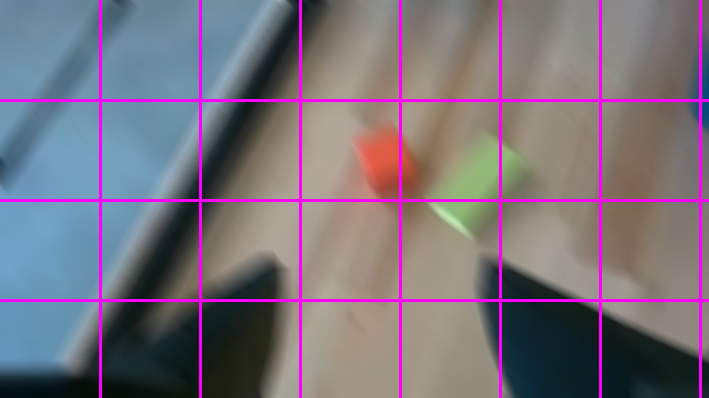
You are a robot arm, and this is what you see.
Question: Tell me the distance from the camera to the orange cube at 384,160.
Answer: ~28.8 cm

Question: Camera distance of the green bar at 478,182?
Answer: ~28.7 cm

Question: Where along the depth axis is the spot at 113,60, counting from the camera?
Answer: ~159.9 cm

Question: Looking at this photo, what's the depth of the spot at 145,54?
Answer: ~158.8 cm

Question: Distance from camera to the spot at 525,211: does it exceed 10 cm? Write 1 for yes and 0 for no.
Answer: 1

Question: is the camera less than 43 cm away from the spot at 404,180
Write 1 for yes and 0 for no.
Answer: 1

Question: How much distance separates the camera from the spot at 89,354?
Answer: ~29.1 cm

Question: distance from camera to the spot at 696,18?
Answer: ~32.0 cm

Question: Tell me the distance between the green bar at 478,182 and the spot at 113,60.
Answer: ~167.5 cm

